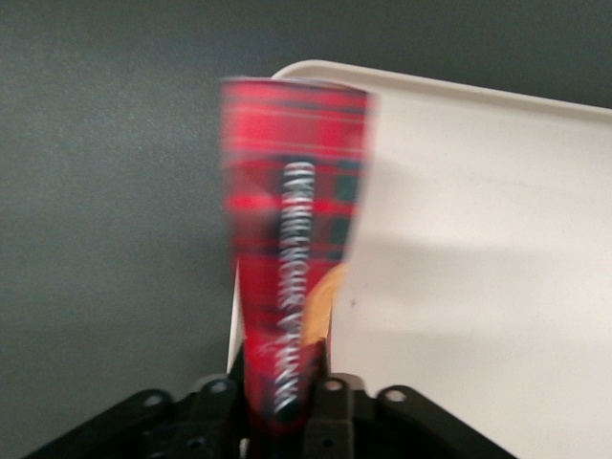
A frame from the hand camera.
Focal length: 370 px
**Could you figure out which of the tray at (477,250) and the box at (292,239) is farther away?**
tray

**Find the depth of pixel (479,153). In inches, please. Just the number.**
9.0

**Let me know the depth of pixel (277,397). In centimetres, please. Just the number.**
11.2

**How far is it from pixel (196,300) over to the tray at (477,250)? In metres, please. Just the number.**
0.173

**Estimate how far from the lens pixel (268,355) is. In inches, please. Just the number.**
4.4

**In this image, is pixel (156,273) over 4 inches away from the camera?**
Yep.

